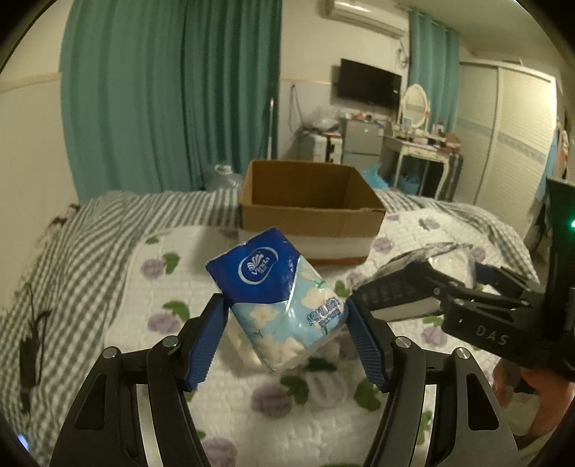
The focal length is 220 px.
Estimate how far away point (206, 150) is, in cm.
196.0
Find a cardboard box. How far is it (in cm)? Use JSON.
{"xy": [342, 226], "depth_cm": 30.7}
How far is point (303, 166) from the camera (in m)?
0.43
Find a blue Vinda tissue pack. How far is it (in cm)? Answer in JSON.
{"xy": [286, 308], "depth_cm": 10.2}
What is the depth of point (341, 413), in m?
0.18
